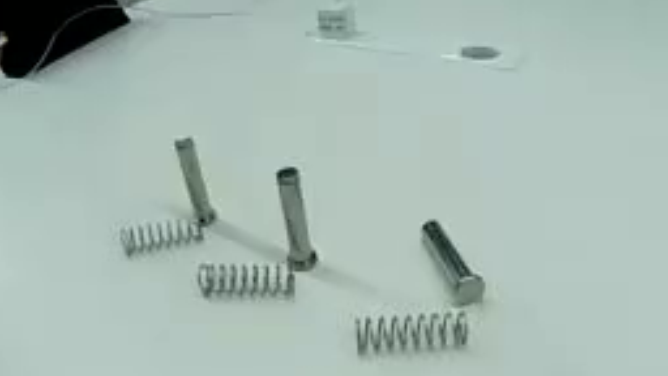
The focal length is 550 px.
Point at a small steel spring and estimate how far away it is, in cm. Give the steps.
Position in the image: (392, 332)
Endpoints: (356, 336), (468, 328)
Size in pixels = √((468 - 356)² + (336 - 328)²) = 112 px
True size ≈ 5.2 cm
Depth = focal length · true size / size in pixels = 550 · 5.2 / 112 = 25.5 cm
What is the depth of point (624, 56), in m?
0.536
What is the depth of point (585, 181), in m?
0.345
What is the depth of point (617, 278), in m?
0.266
